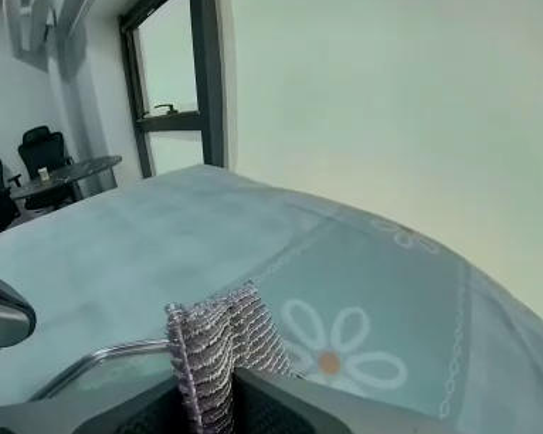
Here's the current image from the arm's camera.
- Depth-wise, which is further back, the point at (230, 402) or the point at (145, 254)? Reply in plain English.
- When the point at (230, 402) and the point at (145, 254) are compared by camera distance, the farther is the point at (145, 254).
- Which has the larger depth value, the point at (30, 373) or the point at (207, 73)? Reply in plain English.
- Of the point at (30, 373) and the point at (207, 73), the one sitting further away is the point at (207, 73).
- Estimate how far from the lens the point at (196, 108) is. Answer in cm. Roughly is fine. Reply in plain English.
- The distance between the camera and the point at (196, 108) comes out to 119 cm.
